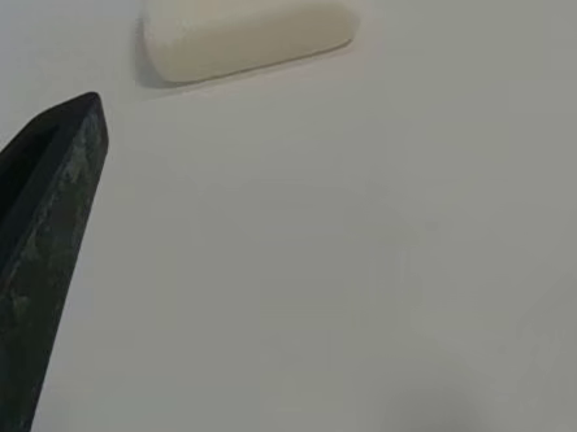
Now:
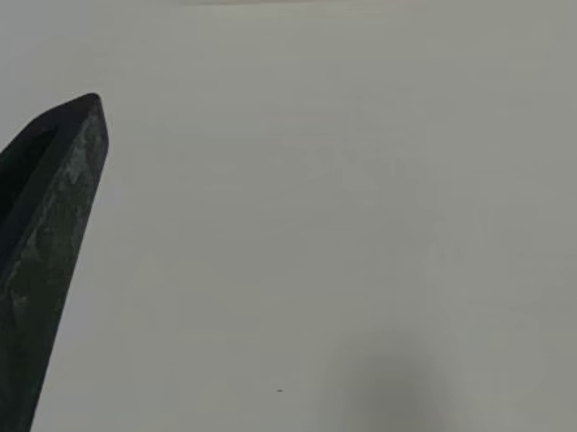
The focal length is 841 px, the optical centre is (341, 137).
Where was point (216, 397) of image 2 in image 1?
out of view
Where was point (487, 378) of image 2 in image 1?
out of view
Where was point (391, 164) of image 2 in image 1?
[374, 227]
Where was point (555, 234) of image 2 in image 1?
[541, 272]
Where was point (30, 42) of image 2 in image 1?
hidden
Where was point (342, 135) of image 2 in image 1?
[323, 206]
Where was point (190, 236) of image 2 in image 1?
[189, 338]
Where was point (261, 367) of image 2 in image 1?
out of view
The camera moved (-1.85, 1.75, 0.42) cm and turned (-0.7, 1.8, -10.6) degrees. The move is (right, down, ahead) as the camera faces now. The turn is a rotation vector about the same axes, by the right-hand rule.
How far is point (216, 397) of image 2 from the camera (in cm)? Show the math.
Match in image 1: out of view, so can't triangulate
Depth: about 19.8 cm
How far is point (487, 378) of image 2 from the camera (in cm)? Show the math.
Match in image 1: out of view, so can't triangulate
Depth: about 20.1 cm
